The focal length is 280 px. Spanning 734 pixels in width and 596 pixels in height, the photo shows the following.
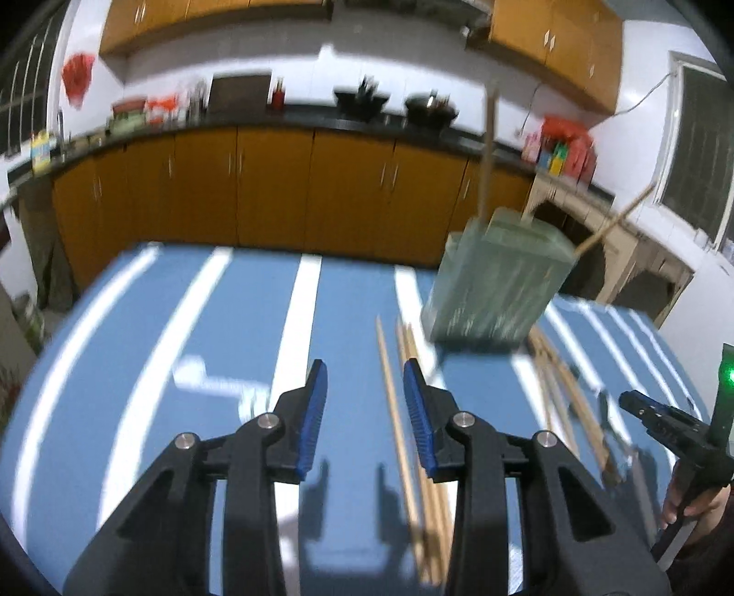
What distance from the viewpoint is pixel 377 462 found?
190 millimetres

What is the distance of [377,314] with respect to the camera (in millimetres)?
329

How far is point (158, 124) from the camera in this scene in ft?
3.771

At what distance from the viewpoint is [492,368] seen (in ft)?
0.946

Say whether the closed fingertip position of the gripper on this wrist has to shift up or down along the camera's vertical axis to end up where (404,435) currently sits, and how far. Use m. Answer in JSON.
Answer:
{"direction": "down", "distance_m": 0.078}

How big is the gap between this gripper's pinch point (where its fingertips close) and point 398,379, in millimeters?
139

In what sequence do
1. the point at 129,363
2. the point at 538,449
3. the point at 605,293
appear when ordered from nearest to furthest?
1. the point at 538,449
2. the point at 129,363
3. the point at 605,293

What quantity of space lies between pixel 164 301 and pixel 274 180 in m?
1.161

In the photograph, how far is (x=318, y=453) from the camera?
18.9cm

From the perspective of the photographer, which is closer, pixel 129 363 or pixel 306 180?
pixel 129 363

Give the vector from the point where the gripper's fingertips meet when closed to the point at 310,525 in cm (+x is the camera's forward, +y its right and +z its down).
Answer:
(1.2, -3.8, 11.8)

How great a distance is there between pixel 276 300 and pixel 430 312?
0.177 m

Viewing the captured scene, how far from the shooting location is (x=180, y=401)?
0.630ft

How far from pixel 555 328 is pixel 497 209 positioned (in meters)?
1.233

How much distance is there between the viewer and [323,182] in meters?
1.283

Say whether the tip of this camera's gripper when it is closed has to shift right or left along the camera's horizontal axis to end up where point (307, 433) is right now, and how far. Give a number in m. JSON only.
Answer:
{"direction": "left", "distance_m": 0.018}

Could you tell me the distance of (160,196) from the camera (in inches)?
47.60

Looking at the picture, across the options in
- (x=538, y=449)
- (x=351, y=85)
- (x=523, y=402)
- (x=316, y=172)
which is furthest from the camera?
(x=351, y=85)

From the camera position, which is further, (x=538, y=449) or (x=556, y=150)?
(x=556, y=150)

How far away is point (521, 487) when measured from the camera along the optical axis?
0.060 meters

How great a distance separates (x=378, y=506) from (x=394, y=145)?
135.0 centimetres

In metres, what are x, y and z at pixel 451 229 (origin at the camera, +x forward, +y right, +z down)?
(1.481, 0.469, -0.384)

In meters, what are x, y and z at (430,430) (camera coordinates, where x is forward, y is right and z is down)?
(0.076, 0.019, 0.039)

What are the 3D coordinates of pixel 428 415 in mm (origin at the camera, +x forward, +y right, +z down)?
(82, 20, 37)

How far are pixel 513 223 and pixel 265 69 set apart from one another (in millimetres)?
1899

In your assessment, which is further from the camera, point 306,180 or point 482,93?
point 482,93

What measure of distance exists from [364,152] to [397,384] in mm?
1222
